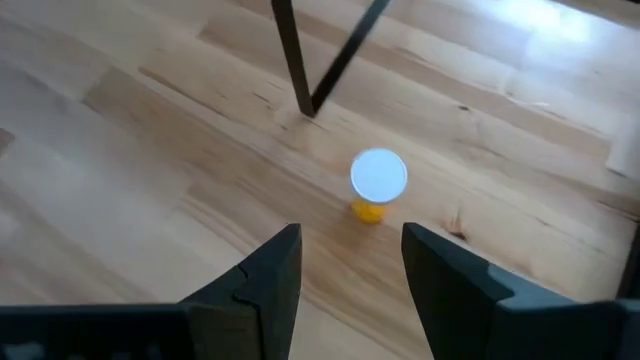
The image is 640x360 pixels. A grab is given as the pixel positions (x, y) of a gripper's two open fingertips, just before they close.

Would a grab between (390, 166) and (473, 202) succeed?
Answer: No

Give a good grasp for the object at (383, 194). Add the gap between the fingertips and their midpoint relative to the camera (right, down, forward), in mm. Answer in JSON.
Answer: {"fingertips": [[330, 178], [413, 209]], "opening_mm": 48, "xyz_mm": [24, 7, 177]}

